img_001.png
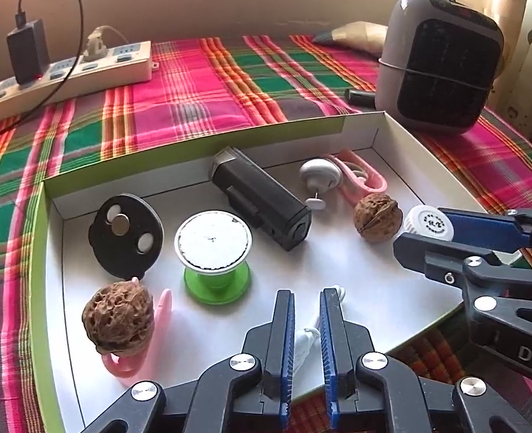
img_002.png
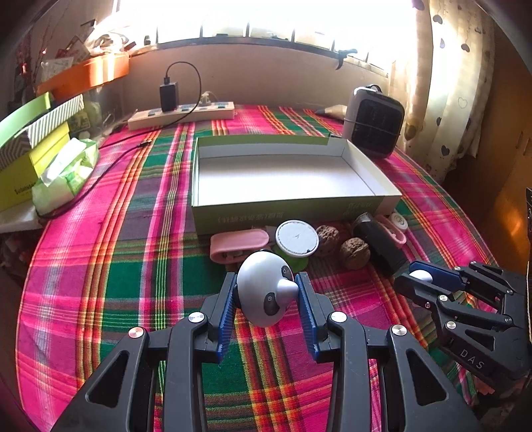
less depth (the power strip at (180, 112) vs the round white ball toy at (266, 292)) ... round white ball toy
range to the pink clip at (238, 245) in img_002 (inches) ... 6.2
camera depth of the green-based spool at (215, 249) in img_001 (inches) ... 5.3
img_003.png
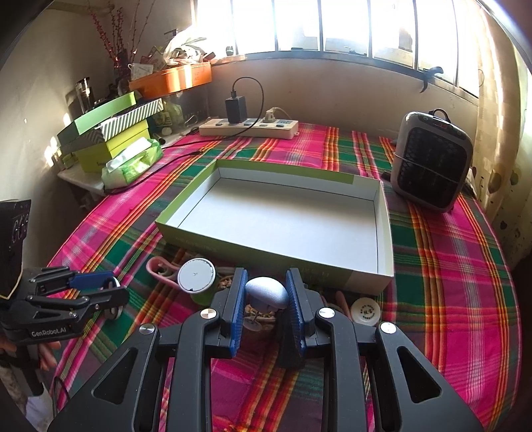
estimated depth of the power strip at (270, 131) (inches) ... 16.8
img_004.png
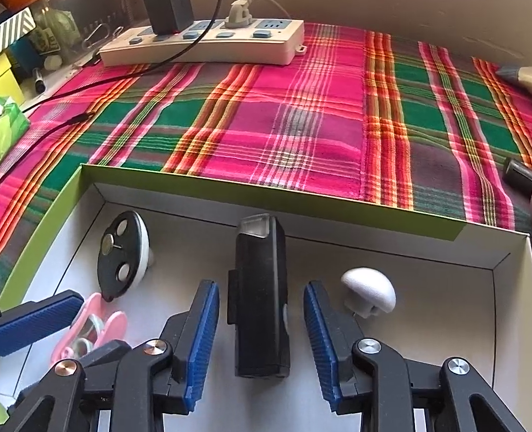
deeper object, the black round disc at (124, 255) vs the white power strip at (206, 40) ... white power strip
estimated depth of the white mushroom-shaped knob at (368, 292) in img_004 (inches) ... 4.3
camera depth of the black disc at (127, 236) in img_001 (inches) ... 5.9
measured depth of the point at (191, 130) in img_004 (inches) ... 8.4
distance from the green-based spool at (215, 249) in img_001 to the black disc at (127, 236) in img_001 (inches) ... 2.0
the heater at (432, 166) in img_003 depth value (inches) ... 7.7
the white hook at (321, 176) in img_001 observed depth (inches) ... 7.5
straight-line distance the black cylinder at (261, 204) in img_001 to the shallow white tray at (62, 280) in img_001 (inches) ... 4.7
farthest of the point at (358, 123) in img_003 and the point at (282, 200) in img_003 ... point at (358, 123) in img_003
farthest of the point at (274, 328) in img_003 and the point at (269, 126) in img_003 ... point at (269, 126) in img_003
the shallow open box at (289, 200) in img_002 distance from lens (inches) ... 7.0
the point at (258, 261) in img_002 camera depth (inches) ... 4.2
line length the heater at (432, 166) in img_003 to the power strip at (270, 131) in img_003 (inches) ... 13.3
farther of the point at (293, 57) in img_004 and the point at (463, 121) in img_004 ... point at (293, 57) in img_004
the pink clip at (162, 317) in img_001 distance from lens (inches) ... 5.1
